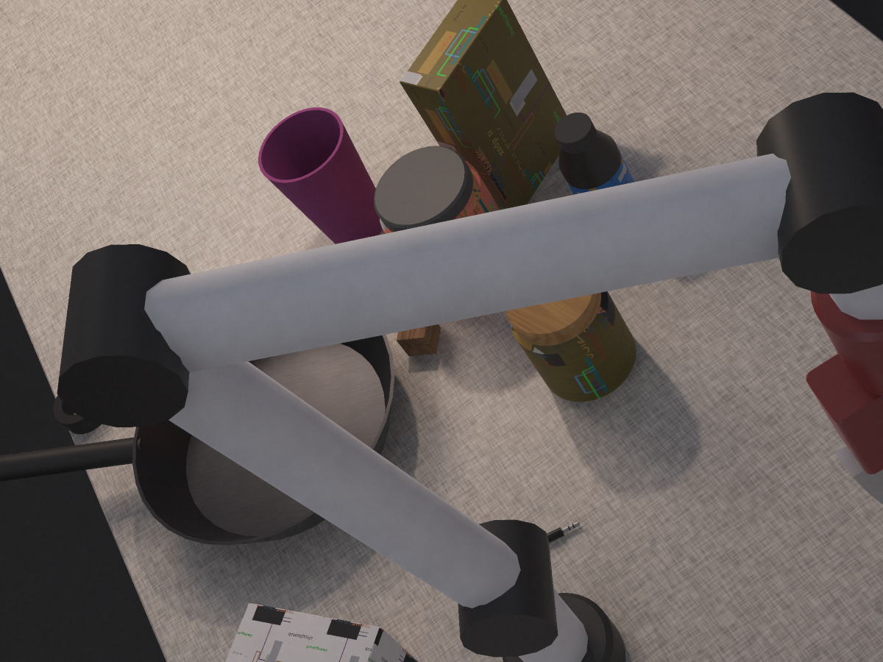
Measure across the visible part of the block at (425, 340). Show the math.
Physical size ≈ 3.2 cm
Edge pixels: (401, 345), (439, 338)
Apparent size = sqrt((439 - 401)^2 + (345 - 338)^2) = 39 px
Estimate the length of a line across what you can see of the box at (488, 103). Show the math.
Physical size ≈ 11.0 cm
Edge pixels: (435, 137), (543, 70)
Apparent size = sqrt((543 - 435)^2 + (137 - 70)^2) = 127 px
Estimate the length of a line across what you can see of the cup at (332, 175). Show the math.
Physical size ≈ 7.0 cm
Edge pixels: (288, 198), (361, 161)
Apparent size = sqrt((361 - 288)^2 + (198 - 161)^2) = 82 px
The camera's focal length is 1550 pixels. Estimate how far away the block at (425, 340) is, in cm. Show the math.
Depth = focal length * physical size / apparent size = 1550 * 3.2 / 39 = 127.2 cm
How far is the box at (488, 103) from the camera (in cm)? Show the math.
Depth = focal length * physical size / apparent size = 1550 * 11.0 / 127 = 134.3 cm
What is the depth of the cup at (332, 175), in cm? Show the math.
Depth = focal length * physical size / apparent size = 1550 * 7.0 / 82 = 132.3 cm
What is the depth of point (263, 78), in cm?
155.7
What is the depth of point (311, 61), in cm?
154.1
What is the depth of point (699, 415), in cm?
113.9
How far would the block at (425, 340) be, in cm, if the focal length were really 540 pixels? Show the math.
Depth = focal length * physical size / apparent size = 540 * 3.2 / 39 = 44.3 cm
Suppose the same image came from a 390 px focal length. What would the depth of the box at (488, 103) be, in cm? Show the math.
Depth = focal length * physical size / apparent size = 390 * 11.0 / 127 = 33.8 cm
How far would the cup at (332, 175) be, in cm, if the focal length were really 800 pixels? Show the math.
Depth = focal length * physical size / apparent size = 800 * 7.0 / 82 = 68.3 cm
